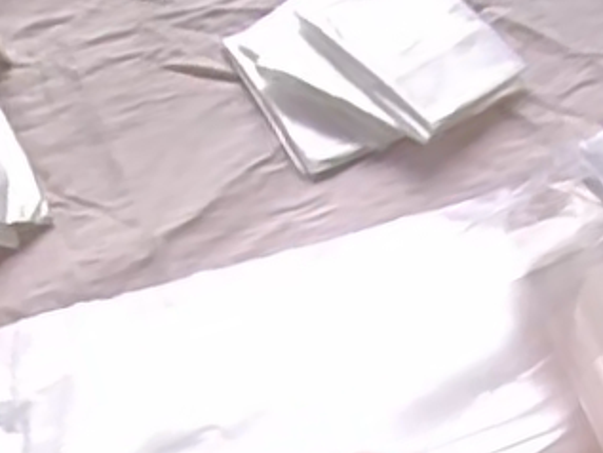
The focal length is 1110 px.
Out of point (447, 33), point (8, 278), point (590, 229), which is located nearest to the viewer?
point (590, 229)

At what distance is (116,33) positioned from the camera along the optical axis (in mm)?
517

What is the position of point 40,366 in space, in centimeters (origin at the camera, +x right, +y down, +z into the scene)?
(-9.1, 4.9, 39.6)

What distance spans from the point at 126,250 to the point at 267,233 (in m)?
0.054

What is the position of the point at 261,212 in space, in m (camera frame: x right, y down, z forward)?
(-0.016, -0.005, 0.446)

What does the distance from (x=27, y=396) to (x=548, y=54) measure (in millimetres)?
264

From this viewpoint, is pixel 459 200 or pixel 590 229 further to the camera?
pixel 459 200

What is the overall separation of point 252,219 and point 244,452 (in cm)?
10.7

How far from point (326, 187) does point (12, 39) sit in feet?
0.538

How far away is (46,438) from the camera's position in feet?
1.241

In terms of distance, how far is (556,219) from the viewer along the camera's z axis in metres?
0.375

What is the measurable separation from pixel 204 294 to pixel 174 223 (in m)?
0.039

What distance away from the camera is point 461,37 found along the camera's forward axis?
0.486 metres

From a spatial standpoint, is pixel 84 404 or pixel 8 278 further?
pixel 8 278

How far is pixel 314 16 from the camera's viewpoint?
48.4cm

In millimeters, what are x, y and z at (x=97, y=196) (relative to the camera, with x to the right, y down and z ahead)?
(-81, -11, 454)

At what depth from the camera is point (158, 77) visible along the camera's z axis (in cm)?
49.6

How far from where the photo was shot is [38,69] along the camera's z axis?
1.647 ft

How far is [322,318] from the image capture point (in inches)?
15.75

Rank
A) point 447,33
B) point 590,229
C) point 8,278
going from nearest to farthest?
point 590,229 → point 8,278 → point 447,33

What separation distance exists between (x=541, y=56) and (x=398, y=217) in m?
0.111

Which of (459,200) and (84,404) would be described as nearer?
(84,404)

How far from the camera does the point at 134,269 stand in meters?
0.427
